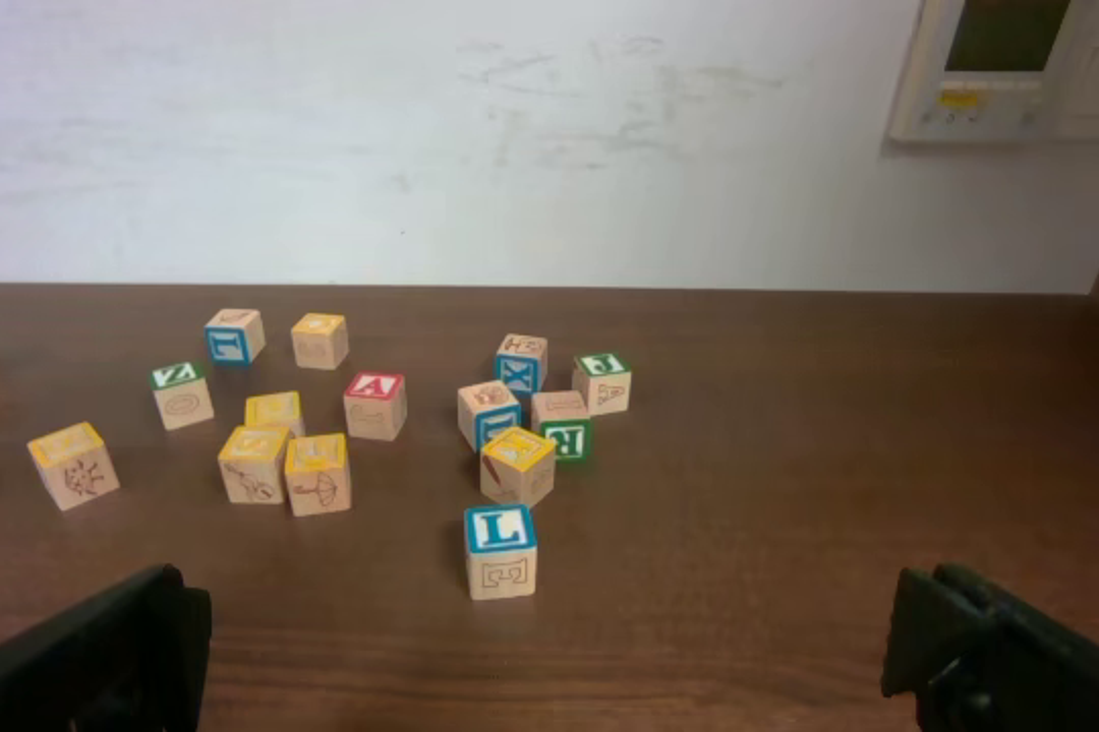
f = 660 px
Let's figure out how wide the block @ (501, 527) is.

Somewhere near 3.1 cm.

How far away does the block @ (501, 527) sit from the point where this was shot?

Roughly 30.4 cm from the viewpoint.

